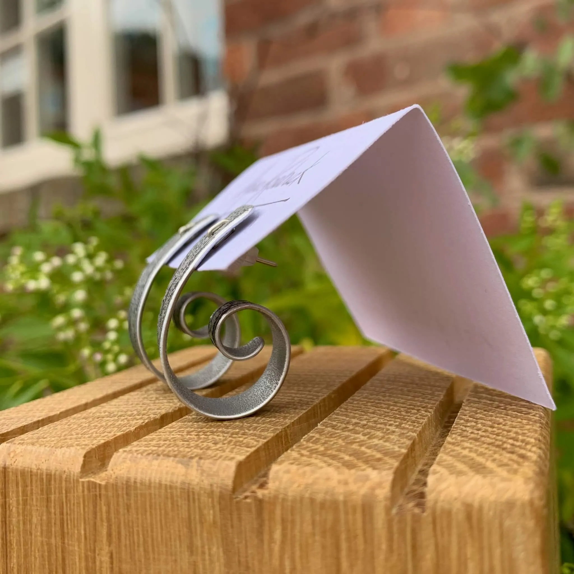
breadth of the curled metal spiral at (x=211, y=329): 0.02 m.
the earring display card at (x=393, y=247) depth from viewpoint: 0.16 m.
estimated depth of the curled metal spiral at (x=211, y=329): 0.15 m.
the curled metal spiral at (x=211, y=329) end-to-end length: 0.03 m.
